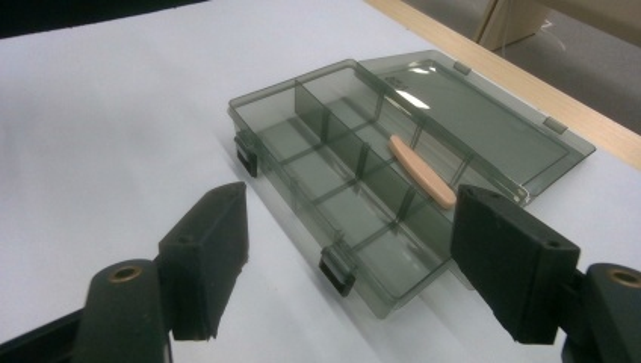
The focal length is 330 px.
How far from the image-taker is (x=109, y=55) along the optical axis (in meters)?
0.362

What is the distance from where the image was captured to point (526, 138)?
0.310m

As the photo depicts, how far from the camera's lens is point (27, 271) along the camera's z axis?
0.208 m

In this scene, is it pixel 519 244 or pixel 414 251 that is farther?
pixel 414 251

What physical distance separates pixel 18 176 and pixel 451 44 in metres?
0.503

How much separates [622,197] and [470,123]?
13.8 cm

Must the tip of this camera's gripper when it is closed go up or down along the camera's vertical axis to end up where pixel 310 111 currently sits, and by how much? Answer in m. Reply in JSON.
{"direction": "up", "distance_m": 0.068}

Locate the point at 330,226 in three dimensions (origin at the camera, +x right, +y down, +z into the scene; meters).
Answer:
(0.006, 0.027, 0.196)

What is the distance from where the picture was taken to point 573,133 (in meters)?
0.304

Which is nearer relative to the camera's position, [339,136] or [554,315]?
[554,315]

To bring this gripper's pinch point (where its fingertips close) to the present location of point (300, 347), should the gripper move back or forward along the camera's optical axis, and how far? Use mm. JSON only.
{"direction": "forward", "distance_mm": 79}

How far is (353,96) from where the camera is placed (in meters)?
0.336

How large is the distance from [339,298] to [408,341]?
4.8 cm

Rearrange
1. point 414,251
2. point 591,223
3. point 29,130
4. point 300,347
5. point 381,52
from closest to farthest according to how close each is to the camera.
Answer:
point 300,347 < point 414,251 < point 591,223 < point 29,130 < point 381,52

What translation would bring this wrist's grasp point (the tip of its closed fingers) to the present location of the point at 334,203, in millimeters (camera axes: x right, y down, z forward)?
(3, 10, 143)

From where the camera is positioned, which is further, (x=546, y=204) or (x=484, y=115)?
(x=484, y=115)

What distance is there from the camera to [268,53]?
1.268 ft

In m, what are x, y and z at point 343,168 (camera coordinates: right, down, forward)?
(0.020, -0.011, 0.278)

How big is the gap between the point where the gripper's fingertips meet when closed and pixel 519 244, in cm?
5.6

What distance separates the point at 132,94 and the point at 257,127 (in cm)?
13.8

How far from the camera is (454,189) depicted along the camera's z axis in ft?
0.883

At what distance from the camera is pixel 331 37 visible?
419 millimetres

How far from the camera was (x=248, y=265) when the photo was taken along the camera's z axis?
0.220 meters

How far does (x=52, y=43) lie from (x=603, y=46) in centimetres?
236.3

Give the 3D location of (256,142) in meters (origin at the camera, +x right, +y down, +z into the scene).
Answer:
(-0.047, -0.028, 0.242)

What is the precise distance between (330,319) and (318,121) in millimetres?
161

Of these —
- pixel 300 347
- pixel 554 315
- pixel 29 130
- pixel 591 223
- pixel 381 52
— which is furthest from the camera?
pixel 381 52
